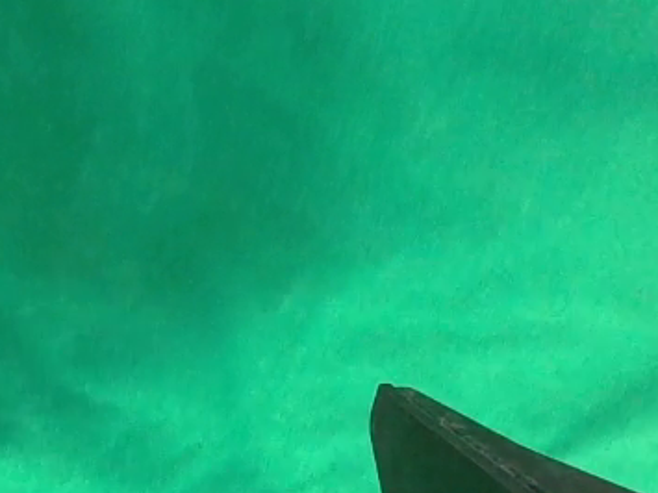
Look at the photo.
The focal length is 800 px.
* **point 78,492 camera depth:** 174 millimetres
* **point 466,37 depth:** 162 millimetres
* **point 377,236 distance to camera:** 177 millimetres
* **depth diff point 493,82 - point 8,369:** 23 millimetres
